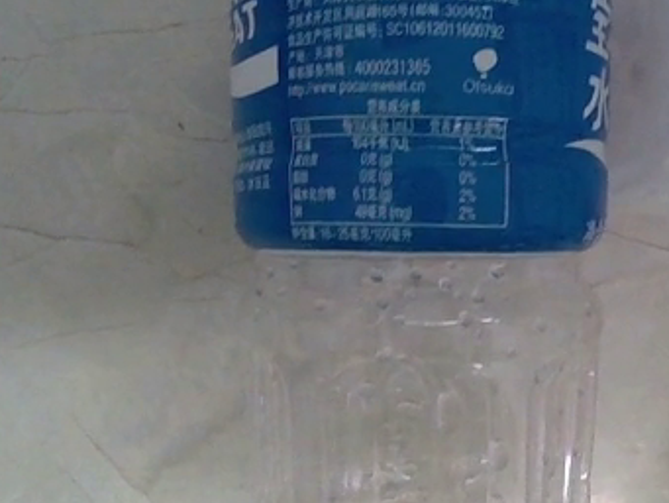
Depth order question: does the surface at column 518, row 89 come after the surface at column 269, row 494 going away from the camera? (Y/N) Answer: N
From this vantage point, how far off is the blue label at column 420, row 181, in centimetres? Answer: 10.5 centimeters
Taking depth into account, what's the distance between the blue label at column 420, row 181 and the surface at column 269, row 494, in centimetres? Answer: 9.2 centimeters
How far away does the surface at column 183, row 358 sit from the point where this was shot, in centimetres? Answer: 16.4 centimeters
is the surface at column 230, row 260 behind the surface at column 356, row 26 depth-wise
(Y/N) Answer: Y
